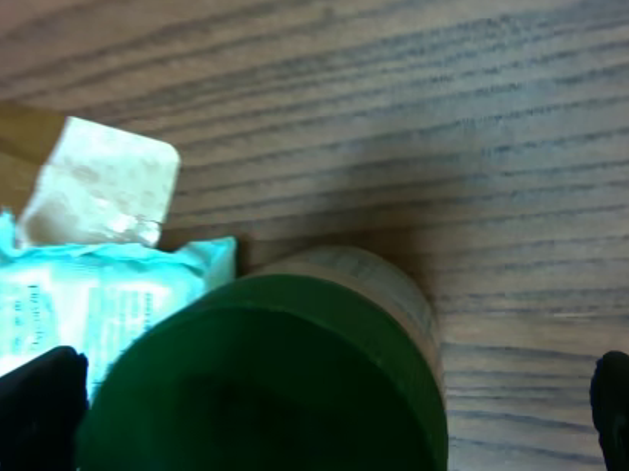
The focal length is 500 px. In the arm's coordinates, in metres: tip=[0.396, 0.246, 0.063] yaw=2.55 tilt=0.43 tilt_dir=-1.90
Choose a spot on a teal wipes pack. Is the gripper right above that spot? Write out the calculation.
Teal wipes pack: pixel (77, 295)
Where the gripper would land: (352, 375)
Error right in the image ≈ -0.083 m
Error up in the image ≈ 0.004 m
Image right, in the arm's axes = (cos(yaw), sin(yaw)) = (cos(2.55), sin(2.55)) = (-0.830, 0.558)
Image up, in the arm's axes = (-sin(yaw), cos(yaw)) = (-0.558, -0.830)
Move = error right × image right + error up × image up = -0.083 × (-0.830, 0.558) + 0.004 × (-0.558, -0.830) = (0.067, -0.050) m
New position = tip + move = (0.396, 0.246) + (0.067, -0.050) = (0.463, 0.196) m
Distance to move = √(0.067² + (-0.050)²) = 0.084 m
Lined up (within 0.02 m)? 0.084 ≥ 0.02, so no
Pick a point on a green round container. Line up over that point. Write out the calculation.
Green round container: pixel (196, 401)
Where the gripper would land: (352, 375)
Error right in the image ≈ -0.018 m
Error up in the image ≈ 0.006 m (measured parallel to the ground, though from here the point appears below the landing spot)
Image right, in the arm's axes = (cos(yaw), sin(yaw)) = (cos(2.55), sin(2.55)) = (-0.830, 0.558)
Image up, in the arm's axes = (-sin(yaw), cos(yaw)) = (-0.558, -0.830)
Move = error right × image right + error up × image up = -0.018 × (-0.830, 0.558) + 0.006 × (-0.558, -0.830) = (0.012, -0.015) m
New position = tip + move = (0.396, 0.246) + (0.012, -0.015) = (0.408, 0.231) m
Distance to move = √(0.012² + (-0.015)²) = 0.019 m
Lined up before moving (within 0.02 m)? 0.019 < 0.02, so yes
